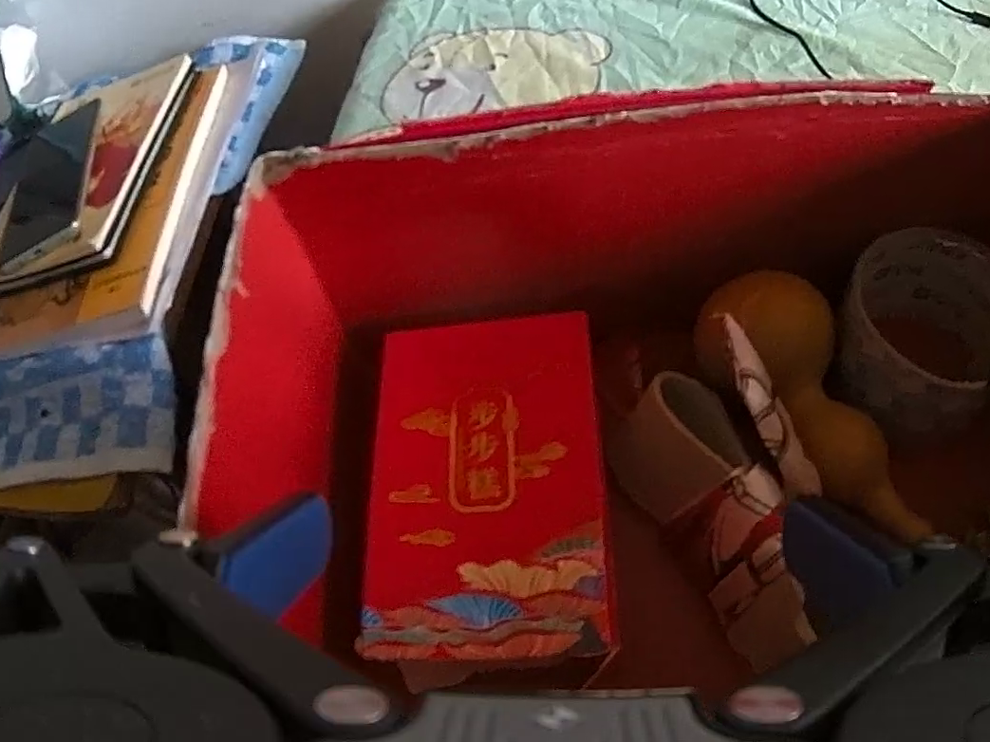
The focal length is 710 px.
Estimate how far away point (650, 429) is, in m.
0.248
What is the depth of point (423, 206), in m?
0.234
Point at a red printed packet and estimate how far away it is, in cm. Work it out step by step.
Location: (487, 485)
Endpoints: (366, 503), (605, 485)
Size in pixels = √((605 − 366)² + (503 − 485)²) = 240 px
True size ≈ 8.1 cm
Depth = focal length × true size / size in pixels = 710 × 8.1 / 240 = 24.0 cm
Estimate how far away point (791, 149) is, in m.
0.230
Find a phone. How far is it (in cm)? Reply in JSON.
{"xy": [52, 194], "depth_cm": 38.1}
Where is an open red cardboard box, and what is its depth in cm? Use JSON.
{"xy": [275, 303], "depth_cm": 21.4}
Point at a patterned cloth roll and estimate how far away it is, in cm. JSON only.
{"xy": [739, 531], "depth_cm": 22.0}
